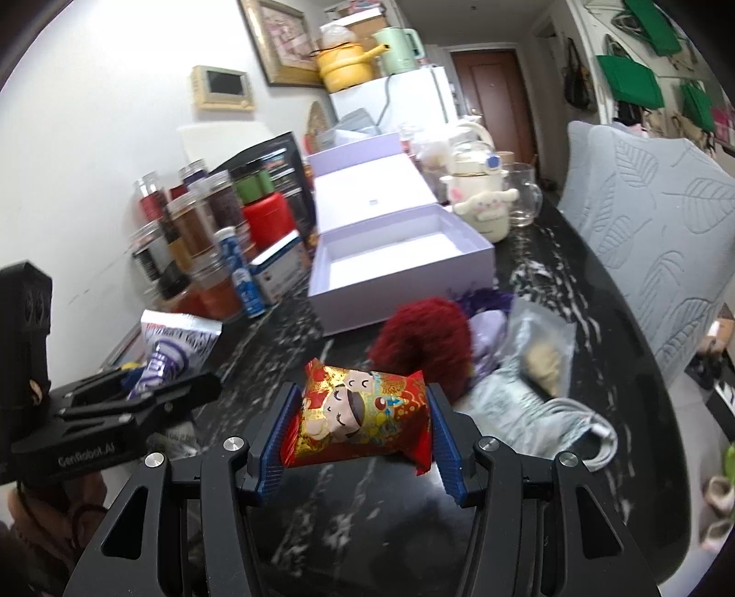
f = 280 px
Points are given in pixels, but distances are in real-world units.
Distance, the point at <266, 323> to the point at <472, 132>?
43.7 centimetres or so.
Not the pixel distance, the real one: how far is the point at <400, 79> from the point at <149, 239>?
I get 110.0 centimetres.
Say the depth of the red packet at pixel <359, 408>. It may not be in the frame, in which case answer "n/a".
Roughly 9.6 centimetres.
